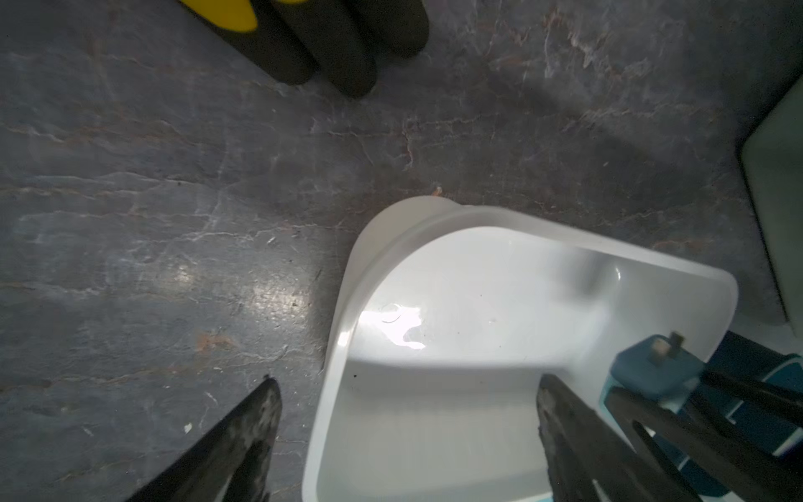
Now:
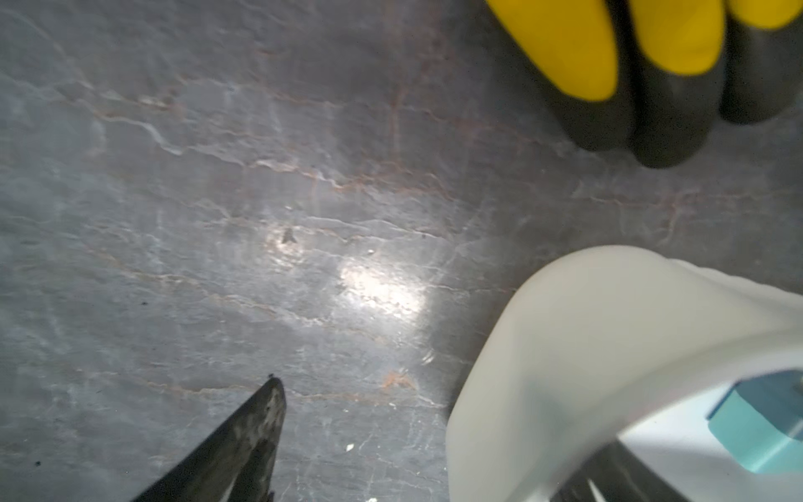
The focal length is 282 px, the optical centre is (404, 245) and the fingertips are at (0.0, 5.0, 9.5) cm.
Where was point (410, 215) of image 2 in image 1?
[156, 164]
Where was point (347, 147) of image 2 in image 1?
[56, 99]
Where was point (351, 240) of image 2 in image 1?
[99, 197]
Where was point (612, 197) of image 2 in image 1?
[348, 130]
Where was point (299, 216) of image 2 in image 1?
[24, 177]
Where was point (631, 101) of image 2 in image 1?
[285, 35]
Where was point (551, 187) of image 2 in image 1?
[288, 125]
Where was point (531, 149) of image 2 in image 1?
[254, 91]
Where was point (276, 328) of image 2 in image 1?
[42, 308]
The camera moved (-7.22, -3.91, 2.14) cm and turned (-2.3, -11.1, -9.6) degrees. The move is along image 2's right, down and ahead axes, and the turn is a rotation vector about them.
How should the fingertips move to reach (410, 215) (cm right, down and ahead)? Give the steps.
In image 1: (156, 164)
Lens distortion: small
Without the rotation = (156, 164) rotated by (2.3, 11.1, 9.6) degrees = (252, 131)
Shift in x = 252 − 410 = -158 px
Pixels from centre = 252 − 404 = -152 px
Depth = (focal length × move right − pixels from centre × move ahead) / shift = (282 × (-7.22) − (-152) × 2.14) / (-158) = (-2036.04 − (-325.28)) / (-158) = -1710.76 / (-158) = 10.8 cm
Right of the camera = (x − centre x) × depth / focal length = (410 − 404) × 10.8 / 282 = 0.2 cm
Down from the camera = (y − centre y) × depth / focal length = (215 − 245) × 10.8 / 282 = -1.1 cm
From the fingertips = (right, down, depth) − fingertips = (0.2, -1.1, 10.8) − (0.0, 5.0, 9.5) = (0.2, -6.1, 1.3) cm
Between the fingers? no
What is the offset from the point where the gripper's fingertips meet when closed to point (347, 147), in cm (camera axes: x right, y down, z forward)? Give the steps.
In image 1: (56, 99)
Lens distortion: small
Without the rotation = (56, 99) rotated by (2.3, 11.1, 9.6) degrees = (186, 68)
Shift in x = 186 − 347 = -161 px
Pixels from centre = 186 − 404 = -218 px
Depth = (focal length × move right − pixels from centre × move ahead) / shift = (282 × (-7.22) − (-218) × 2.14) / (-161) = (-2036.04 − (-466.52)) / (-161) = -1569.52 / (-161) = 9.7 cm
Right of the camera ≈ -2.0 cm
Down from the camera ≈ -3.2 cm
From the fingertips = (right, down, depth) − fingertips = (-2.0, -3.2, 9.7) − (0.0, 5.0, 9.5) = (-2.0, -8.2, 0.2) cm
Between the fingers? no
